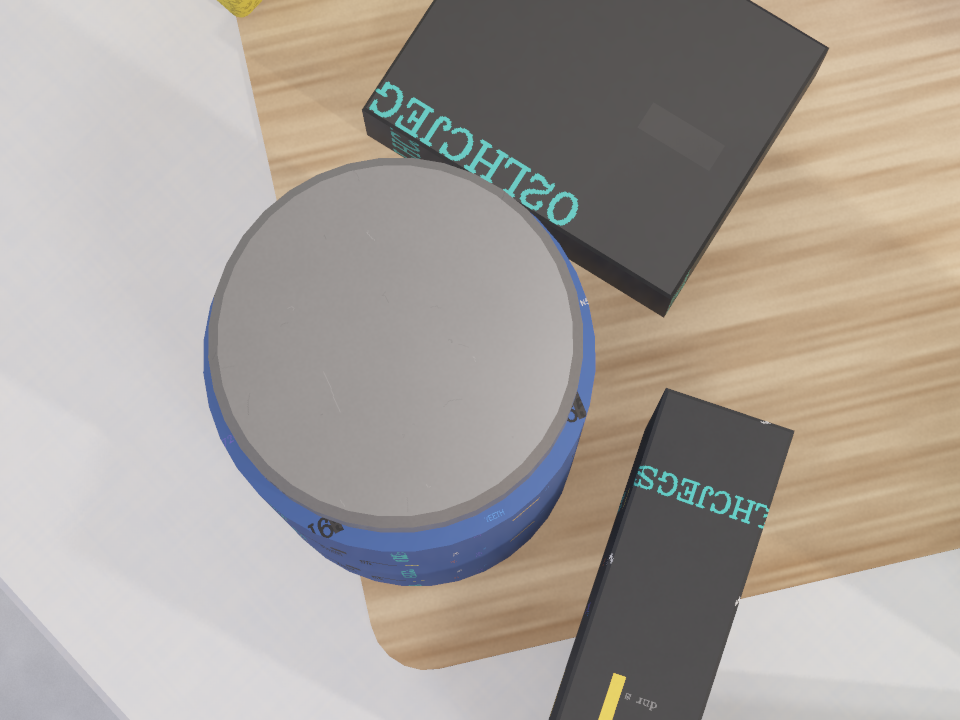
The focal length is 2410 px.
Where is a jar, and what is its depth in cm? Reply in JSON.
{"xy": [402, 368], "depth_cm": 45.2}
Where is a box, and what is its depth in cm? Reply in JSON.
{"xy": [602, 118], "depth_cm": 57.6}
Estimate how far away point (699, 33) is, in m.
0.58
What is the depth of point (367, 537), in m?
0.47
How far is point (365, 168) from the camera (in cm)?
45.8
